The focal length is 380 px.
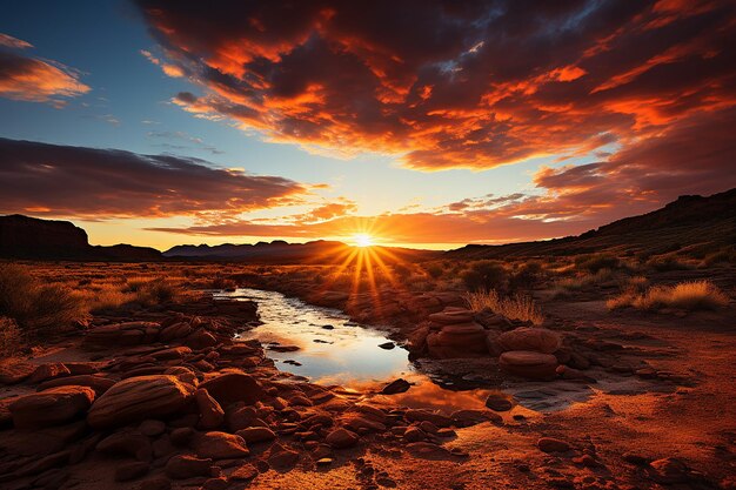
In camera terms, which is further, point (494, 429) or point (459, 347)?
point (459, 347)

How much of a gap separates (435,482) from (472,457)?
2.78 feet

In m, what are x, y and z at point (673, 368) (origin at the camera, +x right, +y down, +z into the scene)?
(7.03, 2.85, 8.78)

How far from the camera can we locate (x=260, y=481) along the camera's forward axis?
4.62 metres

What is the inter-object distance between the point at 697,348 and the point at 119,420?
13.4m

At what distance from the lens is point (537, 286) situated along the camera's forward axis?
25.4 meters

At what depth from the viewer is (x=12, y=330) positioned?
948 centimetres

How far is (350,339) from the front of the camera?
14859mm

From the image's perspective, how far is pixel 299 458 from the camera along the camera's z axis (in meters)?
5.22

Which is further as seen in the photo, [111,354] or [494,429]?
[111,354]

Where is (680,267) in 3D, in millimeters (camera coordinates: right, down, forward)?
(21157, 1514, 25812)

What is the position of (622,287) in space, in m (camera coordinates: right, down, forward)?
(13.24, 2.20, 19.81)

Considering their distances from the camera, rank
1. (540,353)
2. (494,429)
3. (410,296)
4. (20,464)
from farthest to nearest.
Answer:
(410,296)
(540,353)
(494,429)
(20,464)

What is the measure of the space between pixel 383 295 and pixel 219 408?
16808 millimetres

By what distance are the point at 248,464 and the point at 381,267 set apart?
144 ft

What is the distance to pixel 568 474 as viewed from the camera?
462cm

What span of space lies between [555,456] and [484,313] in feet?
30.1

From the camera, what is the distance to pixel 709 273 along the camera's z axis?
22031 millimetres

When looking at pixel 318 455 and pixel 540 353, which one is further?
pixel 540 353

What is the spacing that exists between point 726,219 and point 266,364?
297 ft

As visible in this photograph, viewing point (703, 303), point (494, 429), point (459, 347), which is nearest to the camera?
point (494, 429)

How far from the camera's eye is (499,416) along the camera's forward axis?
6.74 m

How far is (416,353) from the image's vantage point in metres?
12.4
